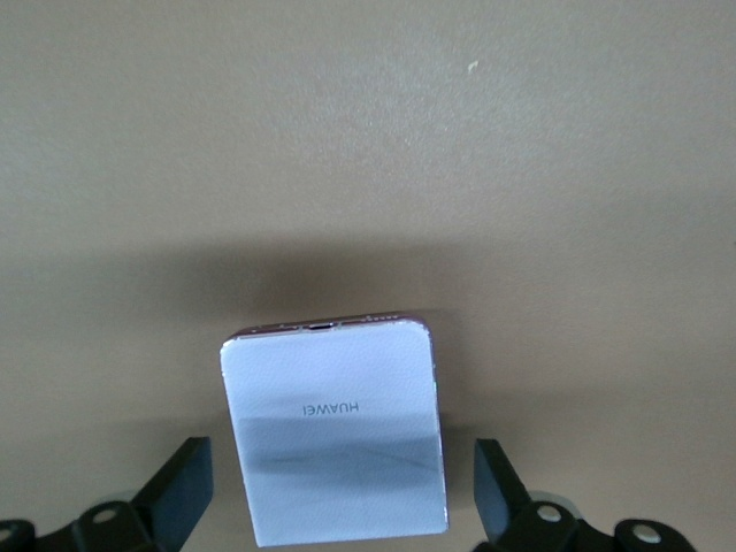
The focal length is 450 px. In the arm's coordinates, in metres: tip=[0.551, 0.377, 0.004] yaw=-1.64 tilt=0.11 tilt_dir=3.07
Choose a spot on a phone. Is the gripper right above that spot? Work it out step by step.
Phone: at (334, 397)
Spot straight below the gripper: (343, 449)
Gap right in the picture ≈ -0.002 m
Gap up in the picture ≈ 0.027 m
Picture right, in the arm's axes = (cos(yaw), sin(yaw)) = (cos(-1.64), sin(-1.64)) = (-0.069, -0.998)
Picture up, in the arm's axes = (-sin(yaw), cos(yaw)) = (0.998, -0.069)
Move = gap right × picture right + gap up × picture up = -0.002 × (-0.069, -0.998) + 0.027 × (0.998, -0.069) = (0.027, 0.000) m
Goal = tip + move = (0.551, 0.377) + (0.027, 0.000) = (0.578, 0.377) m
Distance to move = √(0.027² + 0.000²) = 0.027 m
Lined up (within 0.02 m)? 0.027 ≥ 0.02, so no
